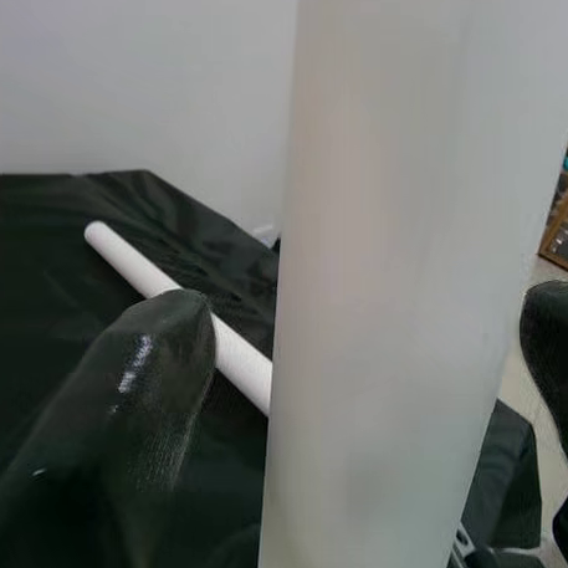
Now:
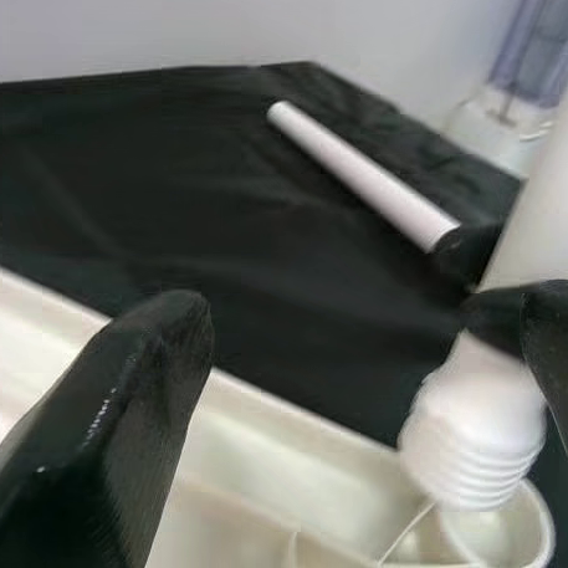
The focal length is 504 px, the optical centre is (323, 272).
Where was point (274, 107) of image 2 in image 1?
[91, 226]
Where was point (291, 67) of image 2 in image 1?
[121, 176]
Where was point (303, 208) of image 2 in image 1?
hidden
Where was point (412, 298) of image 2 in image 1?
[227, 460]
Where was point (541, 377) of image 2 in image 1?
on the gripper
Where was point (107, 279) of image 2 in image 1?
out of view
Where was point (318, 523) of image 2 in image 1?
out of view
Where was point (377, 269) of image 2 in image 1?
[191, 425]
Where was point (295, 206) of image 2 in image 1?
hidden
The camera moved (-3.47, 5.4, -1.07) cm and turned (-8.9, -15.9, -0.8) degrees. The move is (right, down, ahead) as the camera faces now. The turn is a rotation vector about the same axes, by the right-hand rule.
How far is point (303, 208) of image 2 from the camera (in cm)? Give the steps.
Same point in image 1: hidden, so can't triangulate
Depth: about 44.7 cm
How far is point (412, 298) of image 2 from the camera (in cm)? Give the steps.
Same point in image 1: (227, 460)
Lens distortion: small
Without the rotation = (227, 460) rotated by (8.9, 15.9, 0.8) degrees = (368, 372)
Disparity in y = 372 - 298 = 74 px
Pixels from centre = 372 - 272 = 100 px
Depth = (focal length * move down - pixels from centre * move ahead) / disparity = (504 * 5.4 - 100 * (-1.07)) / 74 = (2721.6 - (-107)) / 74 = 2828.6 / 74 = 38.2 cm
